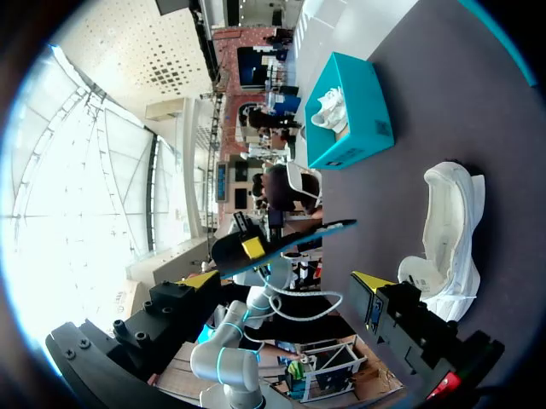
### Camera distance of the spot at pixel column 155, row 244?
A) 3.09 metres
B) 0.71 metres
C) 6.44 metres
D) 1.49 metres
C

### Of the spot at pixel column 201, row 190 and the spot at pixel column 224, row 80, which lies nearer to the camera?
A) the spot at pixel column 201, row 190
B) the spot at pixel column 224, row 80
B

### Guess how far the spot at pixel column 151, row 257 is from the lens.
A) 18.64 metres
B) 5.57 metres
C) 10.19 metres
B

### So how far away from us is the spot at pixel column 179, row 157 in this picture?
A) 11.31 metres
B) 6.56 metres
B

